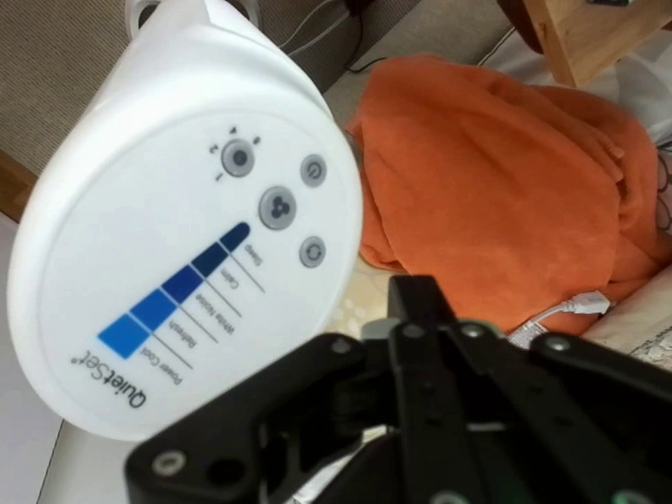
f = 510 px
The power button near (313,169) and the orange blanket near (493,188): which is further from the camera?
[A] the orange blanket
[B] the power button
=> A
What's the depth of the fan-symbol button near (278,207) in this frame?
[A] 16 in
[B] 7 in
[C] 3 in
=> B
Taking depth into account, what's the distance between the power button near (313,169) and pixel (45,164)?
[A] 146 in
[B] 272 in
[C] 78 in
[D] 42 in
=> D
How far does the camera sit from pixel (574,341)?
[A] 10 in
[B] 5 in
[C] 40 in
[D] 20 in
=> B
